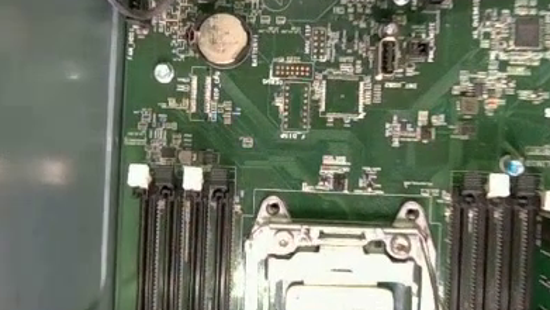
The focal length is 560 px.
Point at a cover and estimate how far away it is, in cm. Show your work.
Pixel: (331, 243)
Endpoints: (243, 293), (439, 298)
Size in the image = √((439 - 243)² + (298 - 293)²) = 196 px
True size ≈ 7.9 cm
Distance = focal length × true size / size in the image = 560 × 7.9 / 196 = 22.6 cm
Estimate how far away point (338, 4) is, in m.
0.226
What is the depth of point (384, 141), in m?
0.225
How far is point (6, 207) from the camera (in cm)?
14.9
